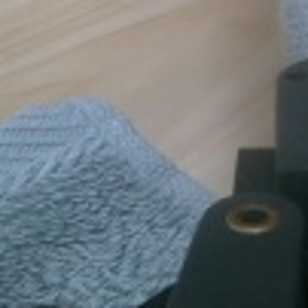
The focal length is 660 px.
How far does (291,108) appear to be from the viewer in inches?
3.78

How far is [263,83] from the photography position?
0.183 m

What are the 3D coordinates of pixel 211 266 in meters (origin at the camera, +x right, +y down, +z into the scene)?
(0.006, 0.011, 0.067)

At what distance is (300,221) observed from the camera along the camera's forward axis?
0.072m

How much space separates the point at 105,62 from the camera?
186mm

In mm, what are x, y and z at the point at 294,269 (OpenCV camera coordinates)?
(14, 11, 65)

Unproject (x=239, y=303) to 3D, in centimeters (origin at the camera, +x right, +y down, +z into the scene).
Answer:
(0.8, 1.3, 6.1)

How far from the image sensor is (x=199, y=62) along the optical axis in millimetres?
186

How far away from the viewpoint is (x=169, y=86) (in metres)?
0.183

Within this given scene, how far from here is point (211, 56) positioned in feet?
0.615

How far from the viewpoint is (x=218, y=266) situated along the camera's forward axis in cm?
6.7

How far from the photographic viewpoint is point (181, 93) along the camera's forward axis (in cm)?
18.2
